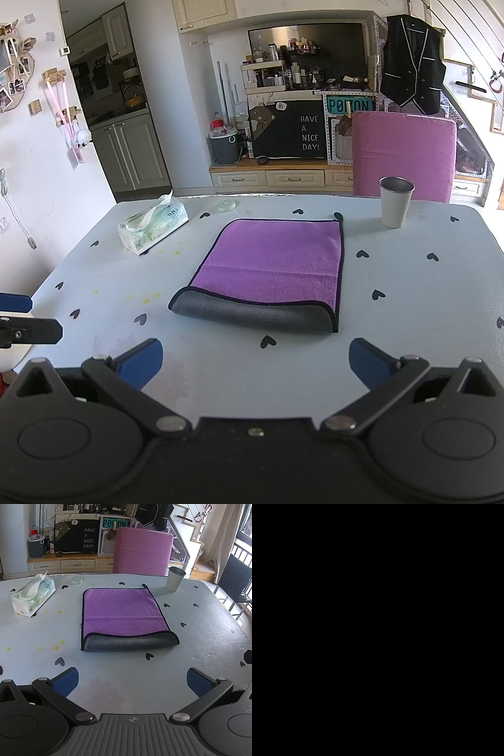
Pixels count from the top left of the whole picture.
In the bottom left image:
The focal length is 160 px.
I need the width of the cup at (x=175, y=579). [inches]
About 2.6 inches across.

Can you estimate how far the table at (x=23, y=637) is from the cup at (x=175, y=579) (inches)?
Best guess: 25.6 inches.

